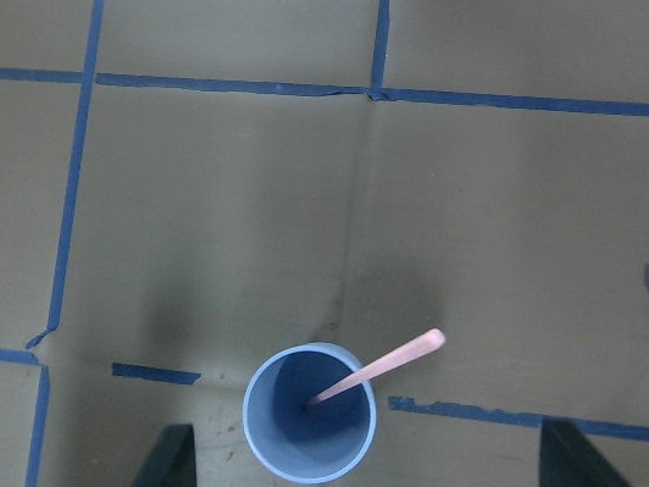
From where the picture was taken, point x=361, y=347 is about 44 centimeters away.
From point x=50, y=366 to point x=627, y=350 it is 45 centimeters.
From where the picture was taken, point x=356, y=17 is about 45 centimeters away.
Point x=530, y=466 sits 42 centimeters from the camera.
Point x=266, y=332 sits 45 centimeters from the camera.
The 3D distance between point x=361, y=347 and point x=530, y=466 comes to 15 centimeters.
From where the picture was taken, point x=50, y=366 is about 47 centimeters away.
